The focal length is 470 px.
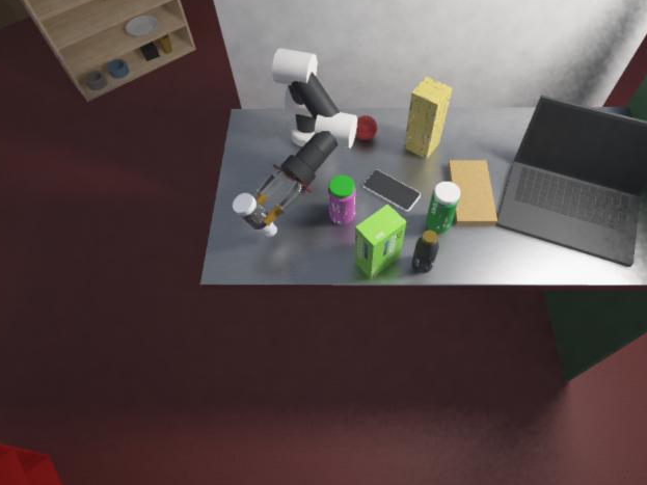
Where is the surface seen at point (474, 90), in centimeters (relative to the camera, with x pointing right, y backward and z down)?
(47.7, -147.2, -47.9)

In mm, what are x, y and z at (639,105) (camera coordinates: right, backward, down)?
(877, -1278, -381)

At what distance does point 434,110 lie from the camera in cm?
111.5

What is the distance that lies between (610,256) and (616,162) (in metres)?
0.233

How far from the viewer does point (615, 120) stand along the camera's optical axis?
3.467ft

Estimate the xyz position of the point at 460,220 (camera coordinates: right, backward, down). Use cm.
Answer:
(33.3, -113.5, -5.3)

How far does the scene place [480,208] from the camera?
3.775ft

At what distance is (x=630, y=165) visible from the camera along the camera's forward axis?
3.652ft

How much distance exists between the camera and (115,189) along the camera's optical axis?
7.569ft

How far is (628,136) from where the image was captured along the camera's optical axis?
106.8cm

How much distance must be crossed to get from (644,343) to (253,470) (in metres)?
1.544

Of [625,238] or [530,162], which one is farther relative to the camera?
[530,162]

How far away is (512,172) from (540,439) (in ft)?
3.345

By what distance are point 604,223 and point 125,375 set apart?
5.592 ft

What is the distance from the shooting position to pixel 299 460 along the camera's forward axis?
166.9 cm

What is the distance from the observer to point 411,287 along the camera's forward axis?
3.594 ft

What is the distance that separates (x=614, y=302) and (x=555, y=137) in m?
0.605

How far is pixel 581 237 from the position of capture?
110.9 cm

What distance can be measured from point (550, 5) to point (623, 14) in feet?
0.667
